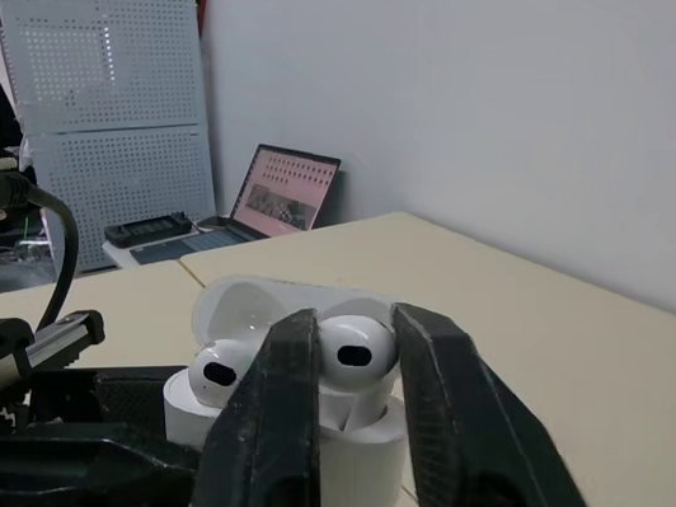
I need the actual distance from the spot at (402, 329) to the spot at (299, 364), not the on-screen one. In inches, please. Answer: I'd say 1 in.
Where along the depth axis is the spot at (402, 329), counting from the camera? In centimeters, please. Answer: The spot at (402, 329) sits about 9 cm away.
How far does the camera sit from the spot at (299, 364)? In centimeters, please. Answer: The depth is 7 cm.
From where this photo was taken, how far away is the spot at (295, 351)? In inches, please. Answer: Close to 3 in.
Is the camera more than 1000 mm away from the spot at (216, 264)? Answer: No.
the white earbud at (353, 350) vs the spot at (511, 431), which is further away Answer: The farther one is the white earbud at (353, 350).
